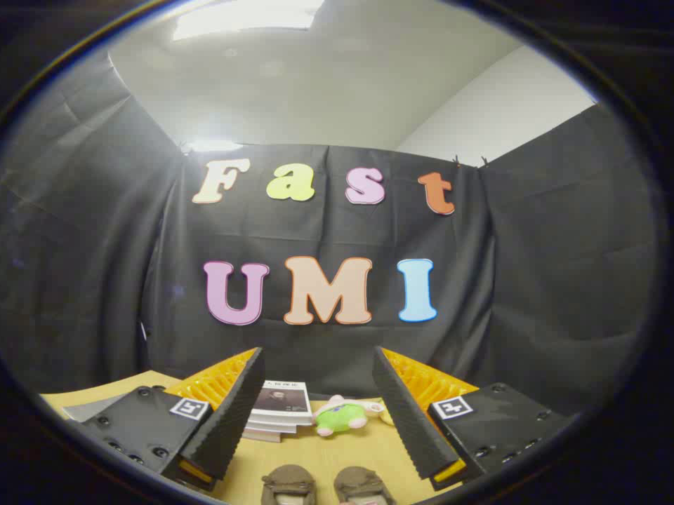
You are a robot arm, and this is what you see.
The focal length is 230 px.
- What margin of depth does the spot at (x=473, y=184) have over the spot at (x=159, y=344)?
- 40.8 centimeters
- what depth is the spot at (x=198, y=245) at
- 99.0 centimeters
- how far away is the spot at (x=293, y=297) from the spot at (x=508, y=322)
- 100.1 centimeters
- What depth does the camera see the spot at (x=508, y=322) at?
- 79.8 centimeters
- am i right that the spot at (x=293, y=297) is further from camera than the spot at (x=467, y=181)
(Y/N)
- N
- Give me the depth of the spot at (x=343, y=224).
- 106.8 centimeters
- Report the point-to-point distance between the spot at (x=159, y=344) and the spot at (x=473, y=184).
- 195.6 centimeters
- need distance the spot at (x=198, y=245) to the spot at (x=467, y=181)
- 155.2 centimeters
